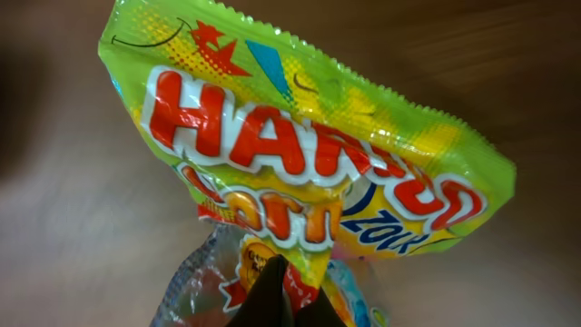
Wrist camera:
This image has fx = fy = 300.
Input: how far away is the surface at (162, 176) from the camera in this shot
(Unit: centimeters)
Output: 25.4 cm
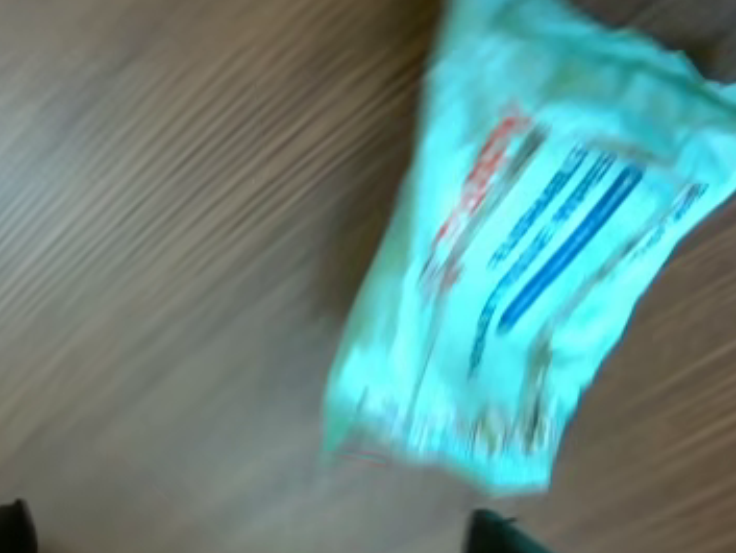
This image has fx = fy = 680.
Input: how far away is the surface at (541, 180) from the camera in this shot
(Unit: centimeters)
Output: 14.8 cm
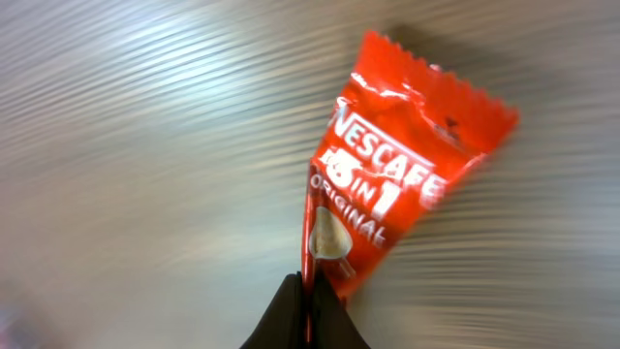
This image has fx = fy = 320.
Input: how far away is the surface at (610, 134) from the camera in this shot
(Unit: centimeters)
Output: 6.7 cm
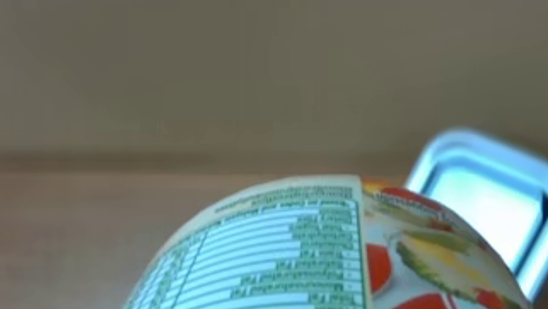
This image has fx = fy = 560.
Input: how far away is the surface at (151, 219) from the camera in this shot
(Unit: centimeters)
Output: 47.6 cm
